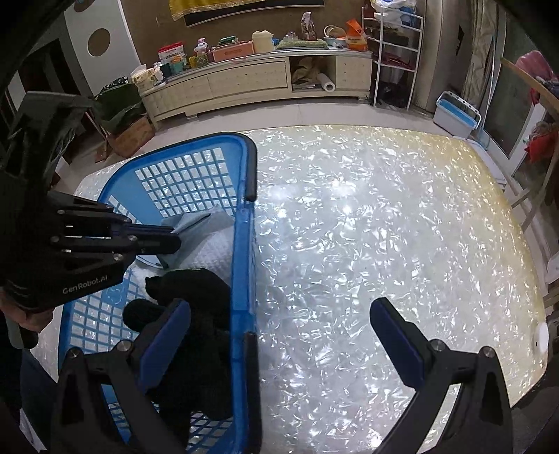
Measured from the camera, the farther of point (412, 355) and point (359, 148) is point (359, 148).
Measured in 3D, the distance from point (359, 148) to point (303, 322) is 0.31 metres.
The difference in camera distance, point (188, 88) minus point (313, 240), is 0.86 metres.
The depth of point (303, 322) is 0.21 metres.
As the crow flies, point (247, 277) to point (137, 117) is 1.79 metres.
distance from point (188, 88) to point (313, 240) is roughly 1.52 metres
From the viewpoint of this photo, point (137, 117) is 1.17 metres away.
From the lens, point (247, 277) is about 0.11 metres away.
